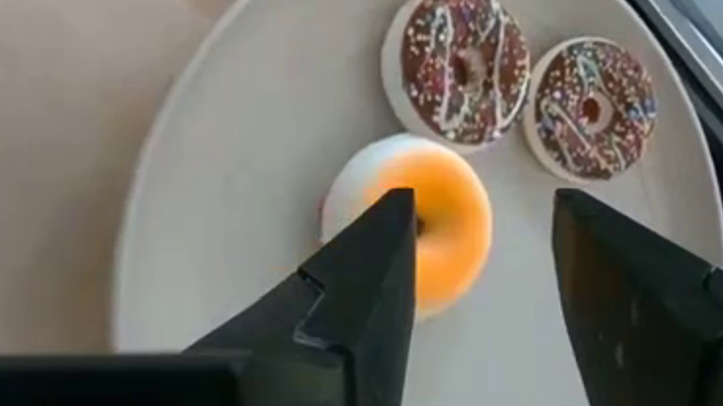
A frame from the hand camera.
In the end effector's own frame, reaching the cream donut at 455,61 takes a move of 0.01 m to the left, 0.01 m up and 0.08 m forward.
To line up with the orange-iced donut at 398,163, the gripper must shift left.
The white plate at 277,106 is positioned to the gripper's left.
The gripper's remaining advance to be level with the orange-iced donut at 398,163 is 0.06 m.
